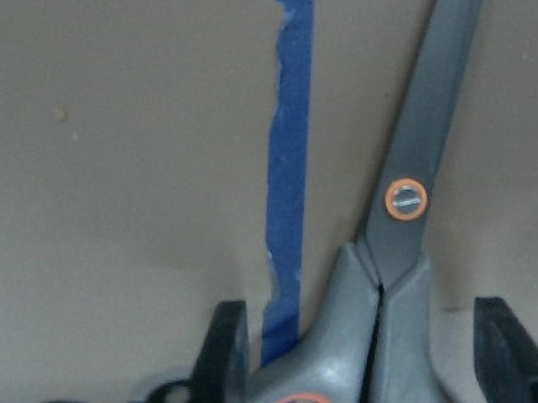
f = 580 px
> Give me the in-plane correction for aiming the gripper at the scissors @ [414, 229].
Roughly 0.5 inches to the right and 1.2 inches up.
